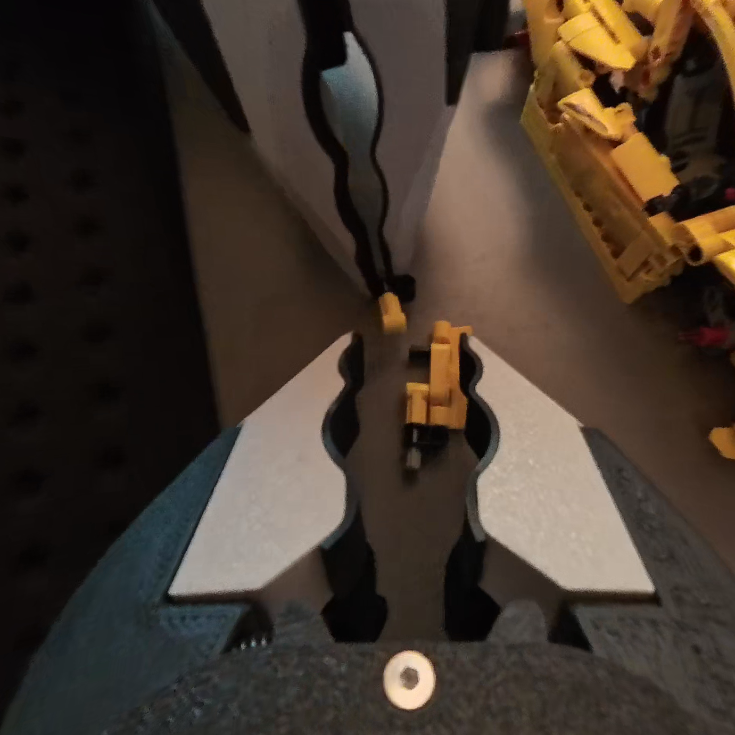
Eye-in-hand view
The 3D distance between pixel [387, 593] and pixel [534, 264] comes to 13.7 cm.
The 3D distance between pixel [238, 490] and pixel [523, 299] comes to 13.3 cm.
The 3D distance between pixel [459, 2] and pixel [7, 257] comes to 16.7 cm.
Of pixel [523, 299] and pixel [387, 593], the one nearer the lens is pixel [387, 593].
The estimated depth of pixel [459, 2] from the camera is 11.1 cm.
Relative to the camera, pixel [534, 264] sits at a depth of 17.3 cm.
